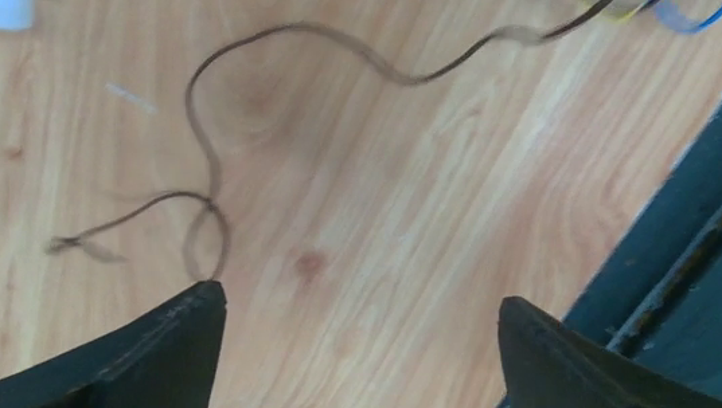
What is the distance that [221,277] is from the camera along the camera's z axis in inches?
10.86

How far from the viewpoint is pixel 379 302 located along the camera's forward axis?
271 millimetres

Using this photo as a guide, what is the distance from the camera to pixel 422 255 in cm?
25.8

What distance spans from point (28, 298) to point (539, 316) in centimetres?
27.3

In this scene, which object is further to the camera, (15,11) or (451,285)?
(451,285)

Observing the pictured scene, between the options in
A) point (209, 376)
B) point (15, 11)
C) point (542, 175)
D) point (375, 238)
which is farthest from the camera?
point (375, 238)

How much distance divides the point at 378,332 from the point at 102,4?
0.184 meters

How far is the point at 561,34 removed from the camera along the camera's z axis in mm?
213

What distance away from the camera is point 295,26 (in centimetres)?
22.3

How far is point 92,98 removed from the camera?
246mm

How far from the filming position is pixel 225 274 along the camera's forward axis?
27.5cm

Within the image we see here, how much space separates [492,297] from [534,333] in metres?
0.150

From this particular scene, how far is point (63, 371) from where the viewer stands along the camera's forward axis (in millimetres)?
87

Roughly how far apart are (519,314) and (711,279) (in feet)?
0.542

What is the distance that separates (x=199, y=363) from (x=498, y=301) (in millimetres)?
167

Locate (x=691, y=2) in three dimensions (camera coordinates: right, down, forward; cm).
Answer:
(11.5, -7.1, 20.4)

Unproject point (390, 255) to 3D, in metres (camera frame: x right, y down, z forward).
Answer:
(0.013, 0.023, 0.260)

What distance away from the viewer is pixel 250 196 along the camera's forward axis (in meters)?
0.256

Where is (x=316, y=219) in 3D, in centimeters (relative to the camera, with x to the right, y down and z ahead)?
(-2.0, 0.7, 25.7)

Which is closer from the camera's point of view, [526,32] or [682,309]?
[526,32]

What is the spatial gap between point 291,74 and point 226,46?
0.090 feet

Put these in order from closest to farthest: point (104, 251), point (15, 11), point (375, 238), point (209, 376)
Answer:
point (209, 376) → point (15, 11) → point (375, 238) → point (104, 251)

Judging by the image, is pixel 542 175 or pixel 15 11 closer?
pixel 15 11
